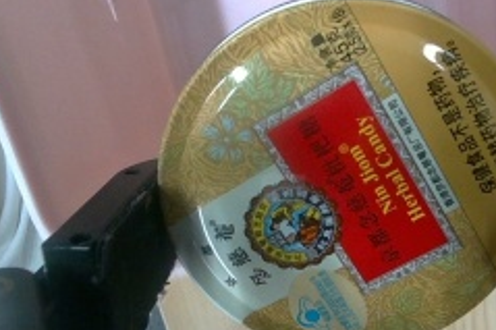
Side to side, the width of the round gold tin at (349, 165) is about 6.7 cm.
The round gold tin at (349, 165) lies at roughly 8.0 cm from the camera.
